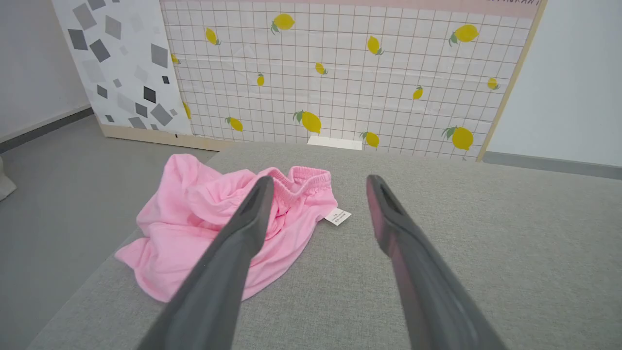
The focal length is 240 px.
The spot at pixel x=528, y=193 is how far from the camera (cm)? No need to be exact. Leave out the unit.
35
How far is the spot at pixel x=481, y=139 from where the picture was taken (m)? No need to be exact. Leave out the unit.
0.85
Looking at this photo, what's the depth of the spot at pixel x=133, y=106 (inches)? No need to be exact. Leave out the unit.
43
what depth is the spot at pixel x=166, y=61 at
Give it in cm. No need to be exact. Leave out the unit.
93
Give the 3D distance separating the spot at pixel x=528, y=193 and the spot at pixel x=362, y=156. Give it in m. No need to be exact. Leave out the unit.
0.26
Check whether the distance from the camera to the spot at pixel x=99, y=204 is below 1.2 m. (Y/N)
Y
